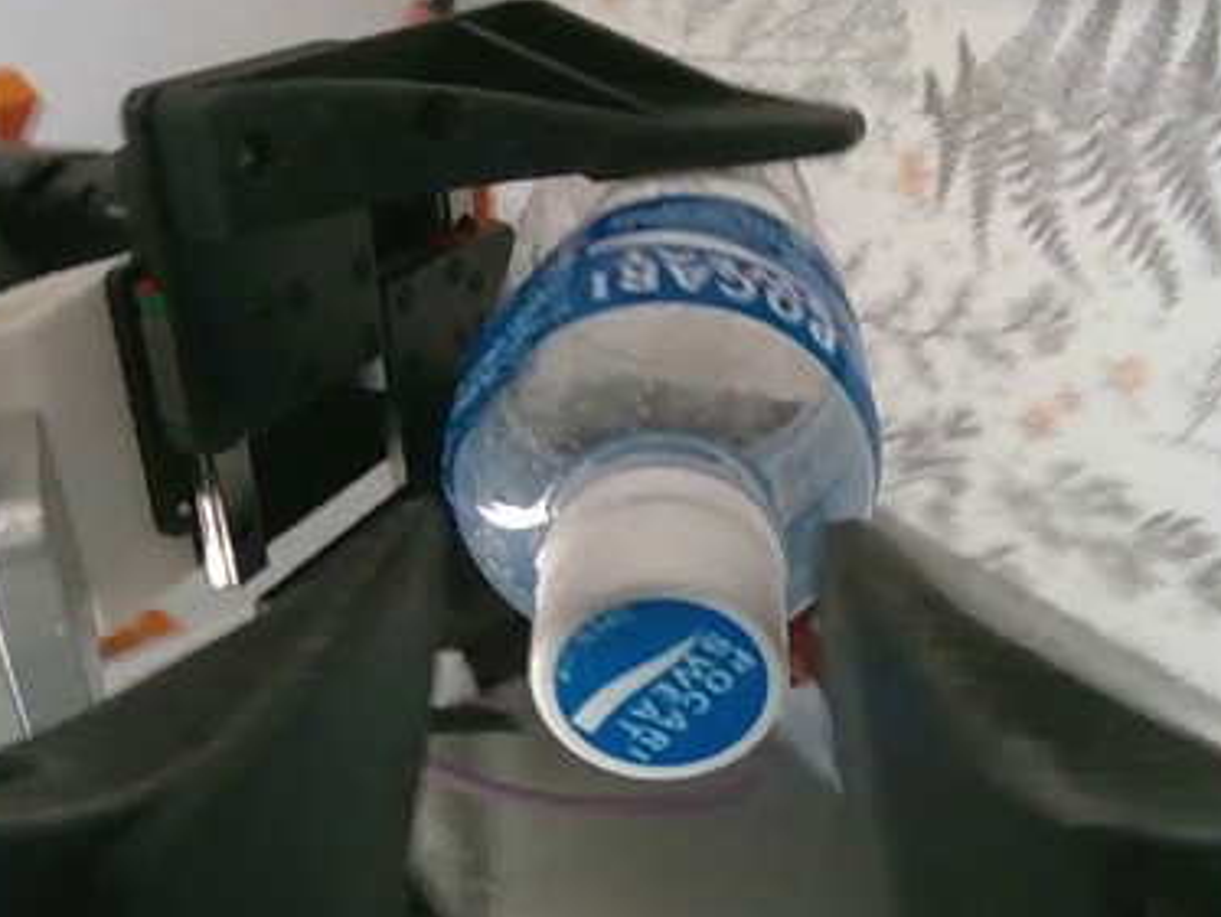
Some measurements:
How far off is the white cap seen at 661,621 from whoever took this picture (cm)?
It's roughly 13.9 cm from the lens.
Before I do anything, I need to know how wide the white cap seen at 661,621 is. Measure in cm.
Best guess: 2.8 cm.
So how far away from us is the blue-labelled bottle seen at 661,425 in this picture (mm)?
168 mm or so.
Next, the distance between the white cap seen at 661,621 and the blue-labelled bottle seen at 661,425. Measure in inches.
I get 1.4 in.
